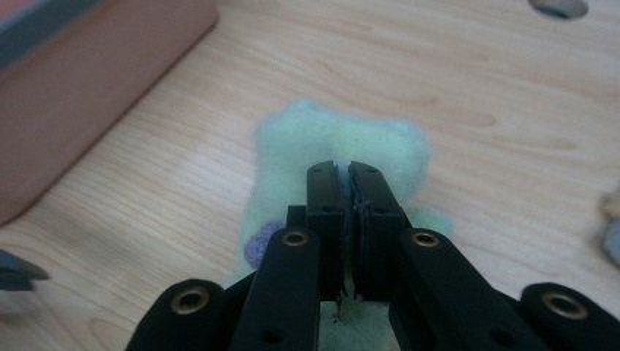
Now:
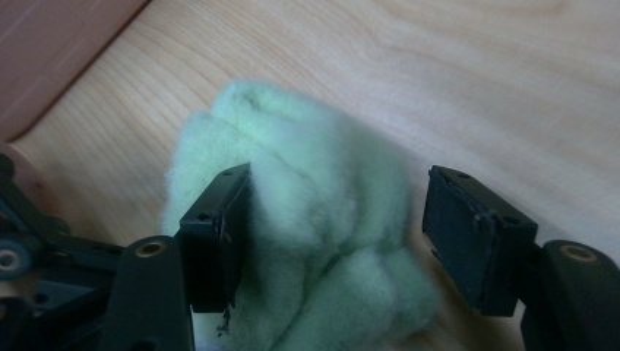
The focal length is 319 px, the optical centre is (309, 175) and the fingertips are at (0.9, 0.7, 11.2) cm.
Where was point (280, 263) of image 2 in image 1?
[361, 234]
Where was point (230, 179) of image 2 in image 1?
[329, 192]
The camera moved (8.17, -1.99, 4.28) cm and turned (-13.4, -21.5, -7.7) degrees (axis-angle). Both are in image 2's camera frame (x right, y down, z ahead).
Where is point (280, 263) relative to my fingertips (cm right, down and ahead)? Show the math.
In image 1: (361, 234)
Lens distortion: small
Corrected for the turn = (361, 234) rotated by (13.4, 21.5, 7.7) degrees = (492, 177)
Parallax in x = 492 − 280 = 212 px
Pixels from centre = 492 − 309 = 183 px
Depth = (focal length × move right − pixels from centre × move ahead) ÷ parallax = (319 × 8.17 − 183 × 4.28) ÷ 212 = (2606.23 − 783.24) ÷ 212 = 1822.99 ÷ 212 = 8.6 cm
Right of the camera = (x − centre x) × depth ÷ focal length = (280 − 309) × 8.6 ÷ 319 = -0.8 cm
Down from the camera = (y − centre y) × depth ÷ focal length = (263 − 175) × 8.6 ÷ 319 = 2.4 cm
Offset = (right, down, depth) − fingertips = (-0.8, 2.4, 8.6) − (0.9, 0.7, 11.2) = (-1.7, 1.7, -2.6) cm
Between the fingers? maybe
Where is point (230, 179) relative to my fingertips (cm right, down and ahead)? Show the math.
In image 1: (329, 192)
Lens distortion: small
Corrected for the turn = (329, 192) rotated by (13.4, 21.5, 7.7) degrees = (462, 126)
Parallax in x = 462 − 230 = 232 px
Pixels from centre = 462 − 309 = 153 px
Depth = (focal length × move right − pixels from centre × move ahead) ÷ parallax = (319 × 8.17 − 153 × 4.28) ÷ 232 = (2606.23 − 654.84) ÷ 232 = 1951.39 ÷ 232 = 8.4 cm
Right of the camera = (x − centre x) × depth ÷ focal length = (230 − 309) × 8.4 ÷ 319 = -2.1 cm
Down from the camera = (y − centre y) × depth ÷ focal length = (179 − 175) × 8.4 ÷ 319 = 0.1 cm
Offset = (right, down, depth) − fingertips = (-2.1, 0.1, 8.4) − (0.9, 0.7, 11.2) = (-3.0, -0.6, -2.8) cm
Between the fingers? maybe
